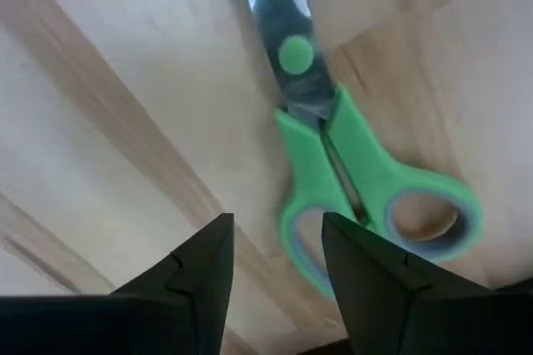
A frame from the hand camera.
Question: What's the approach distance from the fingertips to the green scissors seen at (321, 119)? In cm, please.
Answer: 1.4

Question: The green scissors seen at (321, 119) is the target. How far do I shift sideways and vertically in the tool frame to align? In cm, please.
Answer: right by 1.2, then up by 3.5

